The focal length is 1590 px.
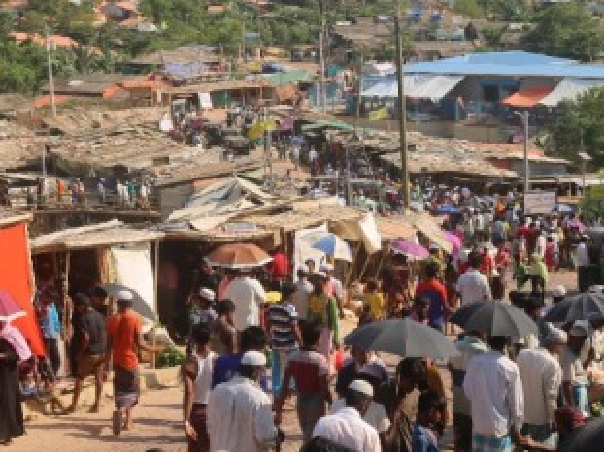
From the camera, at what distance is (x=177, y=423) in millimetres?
14436

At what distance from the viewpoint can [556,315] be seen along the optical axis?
13851mm

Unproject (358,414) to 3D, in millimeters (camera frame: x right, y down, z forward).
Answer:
(303, 1013, 8532)

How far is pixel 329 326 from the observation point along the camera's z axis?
14.7m

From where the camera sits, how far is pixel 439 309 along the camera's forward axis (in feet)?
54.6

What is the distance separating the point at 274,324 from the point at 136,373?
1253 mm

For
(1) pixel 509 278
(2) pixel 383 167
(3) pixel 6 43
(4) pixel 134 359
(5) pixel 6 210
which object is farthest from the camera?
(3) pixel 6 43

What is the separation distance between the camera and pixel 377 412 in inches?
361

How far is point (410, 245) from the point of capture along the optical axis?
73.1ft

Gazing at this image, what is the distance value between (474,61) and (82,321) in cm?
6012

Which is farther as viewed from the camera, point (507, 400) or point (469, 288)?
point (469, 288)

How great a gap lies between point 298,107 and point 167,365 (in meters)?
49.1

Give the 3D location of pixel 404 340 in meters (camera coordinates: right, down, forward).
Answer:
(0.72, 0.80, 11.07)

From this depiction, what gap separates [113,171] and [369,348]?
2394cm

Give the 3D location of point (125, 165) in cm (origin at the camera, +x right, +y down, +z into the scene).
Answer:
(-380, -129, 3422)

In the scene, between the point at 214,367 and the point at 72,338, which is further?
the point at 72,338

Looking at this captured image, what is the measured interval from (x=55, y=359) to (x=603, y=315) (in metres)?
5.51

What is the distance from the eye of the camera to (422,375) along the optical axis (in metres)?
9.87

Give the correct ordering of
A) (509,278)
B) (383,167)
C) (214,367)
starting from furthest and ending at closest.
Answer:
(383,167) > (509,278) > (214,367)

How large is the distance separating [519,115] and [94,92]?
58.1ft

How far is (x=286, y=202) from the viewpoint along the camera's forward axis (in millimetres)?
22916

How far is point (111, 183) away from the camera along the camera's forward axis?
34.3 metres

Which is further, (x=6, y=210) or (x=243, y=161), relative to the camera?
(x=243, y=161)
